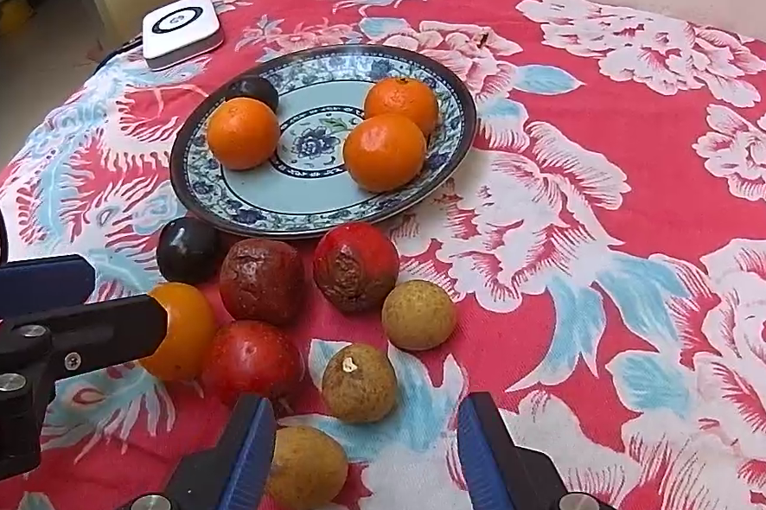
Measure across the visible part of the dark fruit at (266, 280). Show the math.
Actual size ~ 3.0 cm
Edges: (219, 274), (304, 286)
Apparent size = sqrt((304 - 219)**2 + (286 - 274)**2) = 86 px
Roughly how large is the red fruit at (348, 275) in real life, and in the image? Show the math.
Actual size ~ 2.9 cm
Edges: (330, 301), (380, 230)
Apparent size = sqrt((380 - 330)**2 + (301 - 230)**2) = 87 px
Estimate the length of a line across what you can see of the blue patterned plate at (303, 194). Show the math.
Actual size ~ 14.9 cm
Edges: (171, 175), (474, 104)
Apparent size = sqrt((474 - 171)**2 + (175 - 104)**2) = 311 px
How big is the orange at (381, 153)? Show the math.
Actual size ~ 3.4 cm
Edges: (351, 174), (419, 128)
Apparent size = sqrt((419 - 351)**2 + (174 - 128)**2) = 82 px
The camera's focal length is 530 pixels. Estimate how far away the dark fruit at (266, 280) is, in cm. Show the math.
Distance from the camera = focal length * actual size / apparent size = 530 * 3.0 / 86 = 18.5 cm
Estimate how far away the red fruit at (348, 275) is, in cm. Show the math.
Distance from the camera = focal length * actual size / apparent size = 530 * 2.9 / 87 = 17.7 cm
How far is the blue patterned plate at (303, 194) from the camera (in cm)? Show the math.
Distance from the camera = focal length * actual size / apparent size = 530 * 14.9 / 311 = 25.4 cm
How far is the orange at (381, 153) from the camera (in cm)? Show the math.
Distance from the camera = focal length * actual size / apparent size = 530 * 3.4 / 82 = 22.0 cm
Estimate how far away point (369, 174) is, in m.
0.21
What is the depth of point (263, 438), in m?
0.11
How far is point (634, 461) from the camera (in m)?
0.14
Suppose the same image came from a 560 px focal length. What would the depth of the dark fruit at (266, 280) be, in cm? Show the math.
Distance from the camera = focal length * actual size / apparent size = 560 * 3.0 / 86 = 19.5 cm
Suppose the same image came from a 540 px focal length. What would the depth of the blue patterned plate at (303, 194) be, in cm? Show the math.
Distance from the camera = focal length * actual size / apparent size = 540 * 14.9 / 311 = 25.9 cm
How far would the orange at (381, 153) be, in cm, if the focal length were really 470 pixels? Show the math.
Distance from the camera = focal length * actual size / apparent size = 470 * 3.4 / 82 = 19.5 cm
